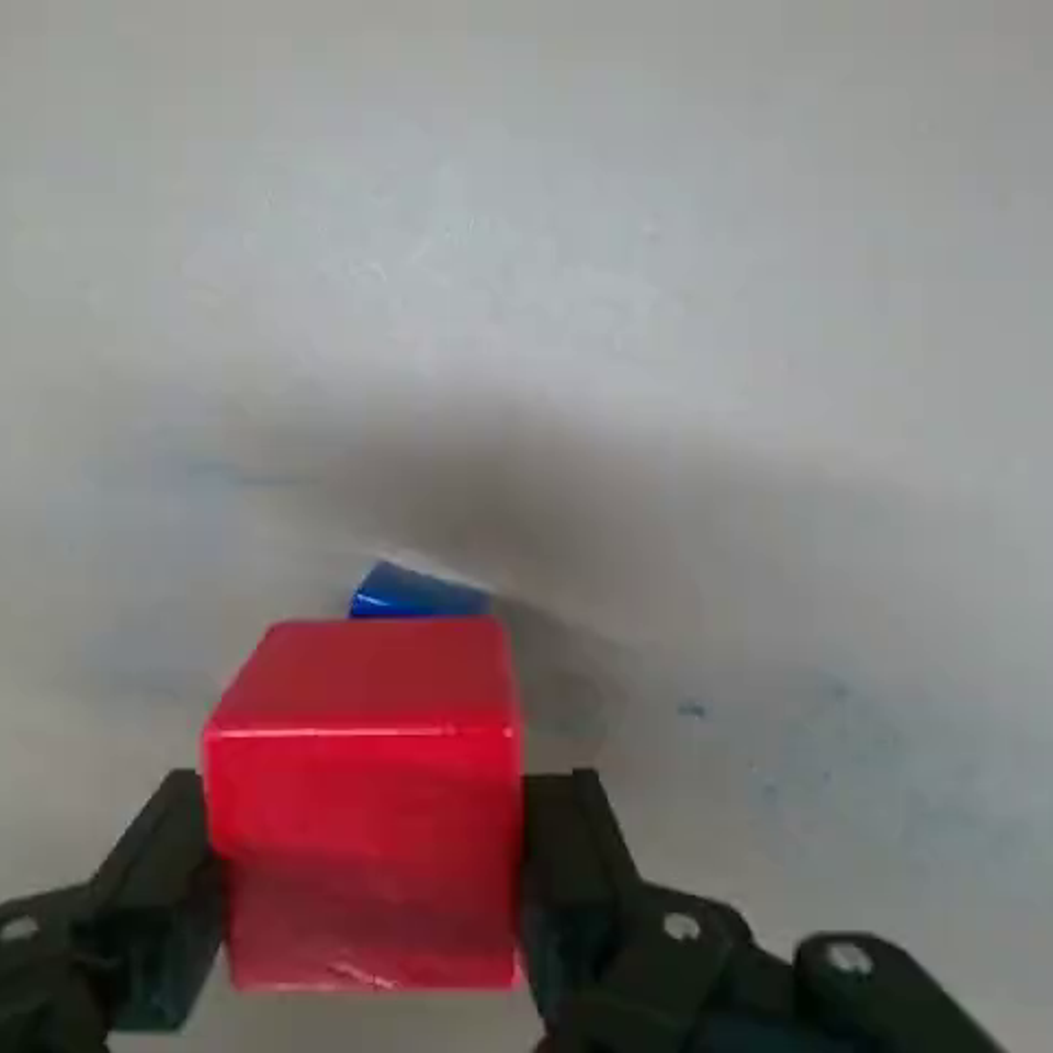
> With the camera held level facing north, which way from centre lies the red wooden cube at <365, 788>, east or west?
west
> Dragging both straight at the camera, does the red wooden cube at <365, 788> reach it before the blue wooden cube at <406, 591>?
yes
